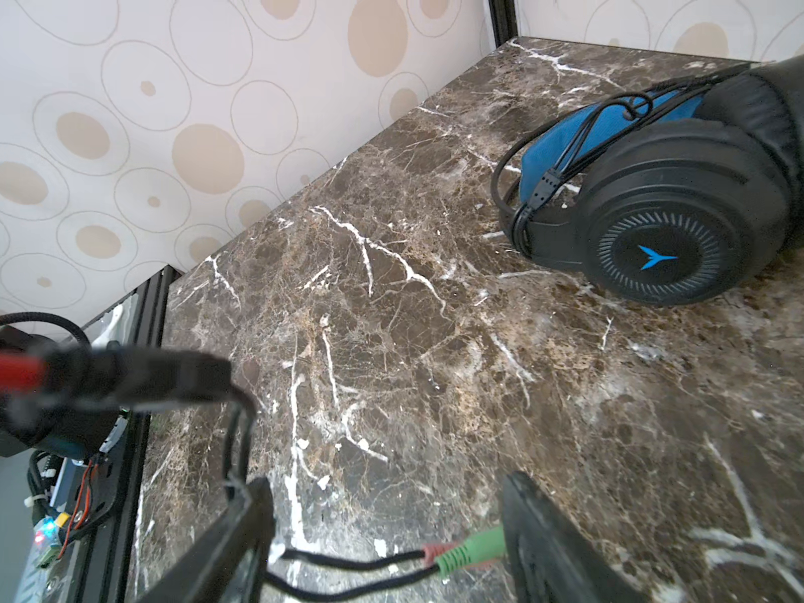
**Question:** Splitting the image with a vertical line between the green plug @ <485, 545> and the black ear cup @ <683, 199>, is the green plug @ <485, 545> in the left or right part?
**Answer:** Left.

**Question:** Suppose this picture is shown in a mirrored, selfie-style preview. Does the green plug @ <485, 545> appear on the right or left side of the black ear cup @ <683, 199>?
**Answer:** Right.

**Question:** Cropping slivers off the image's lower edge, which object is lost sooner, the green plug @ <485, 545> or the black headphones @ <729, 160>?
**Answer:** The green plug.

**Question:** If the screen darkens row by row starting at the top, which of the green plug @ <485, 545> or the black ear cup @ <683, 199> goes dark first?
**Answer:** The black ear cup.

